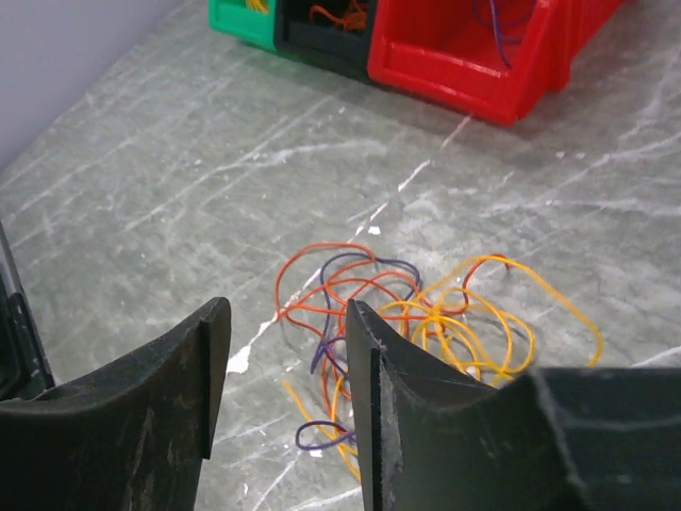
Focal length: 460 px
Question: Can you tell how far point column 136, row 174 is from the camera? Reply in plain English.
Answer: It's 0.455 metres away.

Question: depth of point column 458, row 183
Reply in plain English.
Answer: I'd estimate 0.308 metres.

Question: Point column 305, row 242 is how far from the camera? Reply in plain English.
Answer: Its depth is about 0.330 metres.

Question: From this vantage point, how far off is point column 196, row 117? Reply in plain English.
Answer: Around 0.464 metres.

